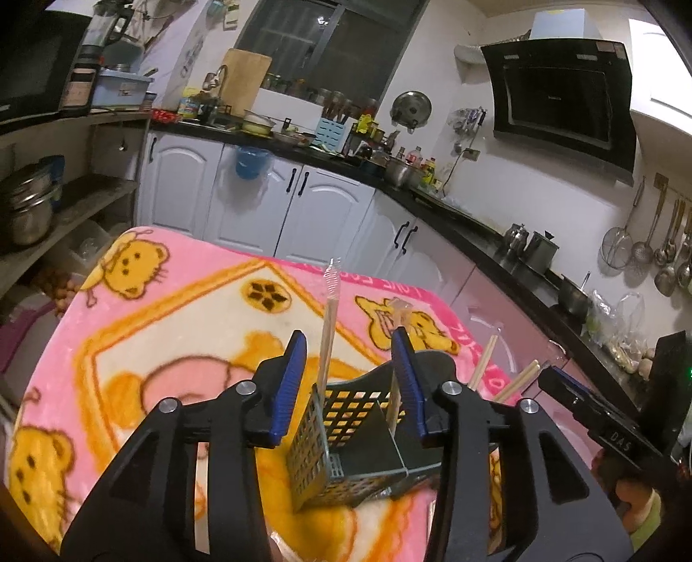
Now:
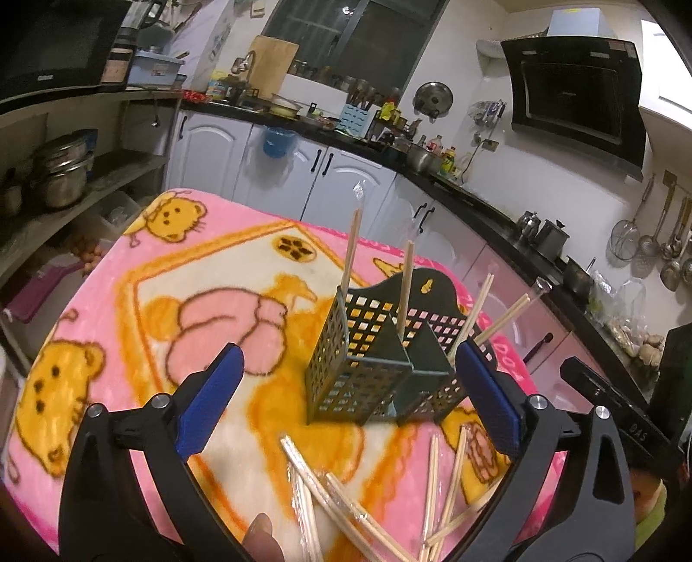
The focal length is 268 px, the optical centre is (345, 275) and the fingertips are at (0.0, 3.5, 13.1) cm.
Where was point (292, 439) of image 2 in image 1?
[279, 533]
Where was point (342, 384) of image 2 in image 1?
[328, 490]
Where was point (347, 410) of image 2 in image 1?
[336, 499]
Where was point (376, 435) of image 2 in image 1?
[370, 515]
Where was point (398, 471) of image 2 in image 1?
[395, 547]
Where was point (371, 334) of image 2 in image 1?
[356, 420]
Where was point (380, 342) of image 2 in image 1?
[367, 429]
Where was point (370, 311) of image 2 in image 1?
[355, 402]
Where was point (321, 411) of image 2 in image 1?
[308, 503]
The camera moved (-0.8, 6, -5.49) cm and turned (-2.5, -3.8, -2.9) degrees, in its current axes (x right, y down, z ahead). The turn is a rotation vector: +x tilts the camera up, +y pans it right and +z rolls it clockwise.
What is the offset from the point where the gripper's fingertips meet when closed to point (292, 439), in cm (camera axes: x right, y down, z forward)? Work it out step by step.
Same point in image 1: (279, 533)
Lens distortion: too large to triangulate
Depth by eye ≈ 21.5 cm
Right of the camera ≈ -5.0 cm
Down from the camera ≈ 15.5 cm
Offset = (right, down, depth) - fingertips = (-5.0, 15.5, 21.5) - (0.0, 3.5, 13.1) = (-5.0, 12.0, 8.4) cm
Between the fingers? no
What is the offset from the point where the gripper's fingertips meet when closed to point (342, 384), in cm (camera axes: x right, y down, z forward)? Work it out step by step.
Same point in image 1: (328, 490)
Lens distortion: too large to triangulate
Depth by eye ≈ 20.7 cm
Right of the camera ≈ -0.3 cm
Down from the camera ≈ 8.9 cm
Offset = (right, down, depth) - fingertips = (-0.3, 8.9, 20.7) - (0.0, 3.5, 13.1) = (-0.3, 5.4, 7.6) cm
Between the fingers? no
